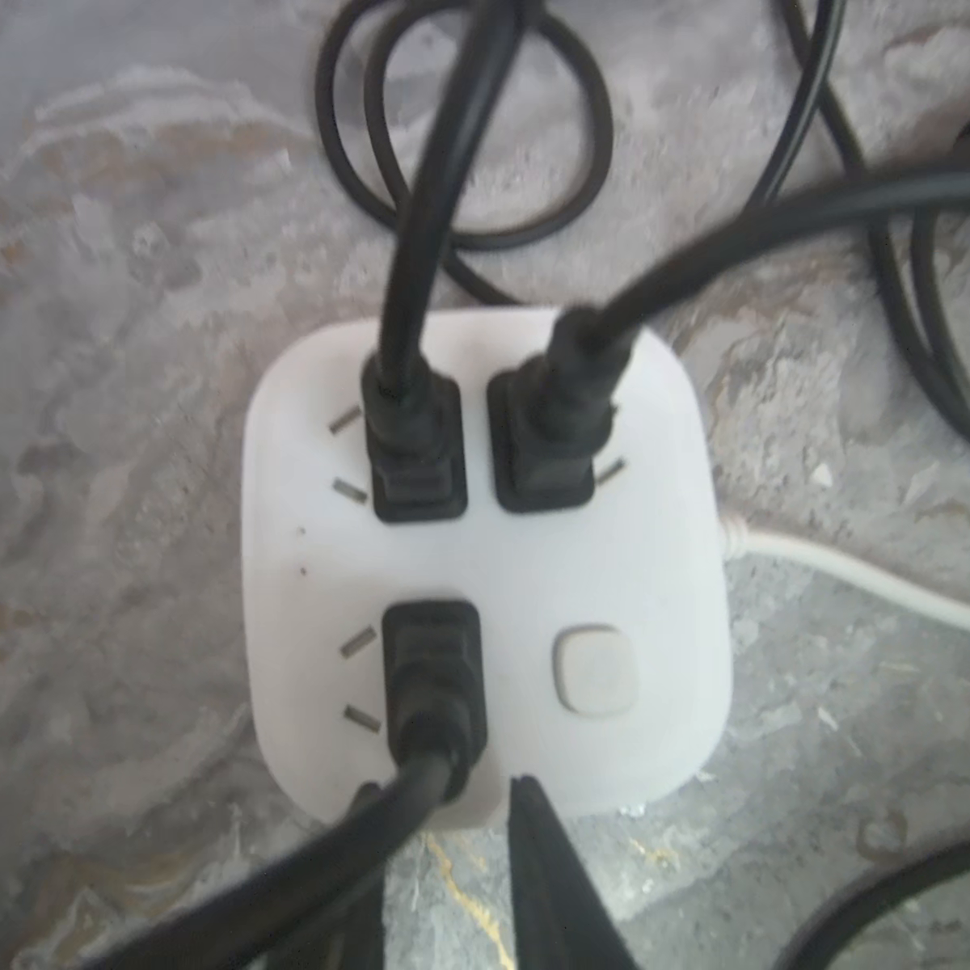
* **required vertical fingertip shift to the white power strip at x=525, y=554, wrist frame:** 0.029 m up.
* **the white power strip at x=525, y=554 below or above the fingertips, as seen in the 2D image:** Above.
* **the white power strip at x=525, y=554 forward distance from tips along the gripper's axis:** 0.030 m.
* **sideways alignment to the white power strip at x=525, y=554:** 0.016 m right.
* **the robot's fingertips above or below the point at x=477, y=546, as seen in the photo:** Below.
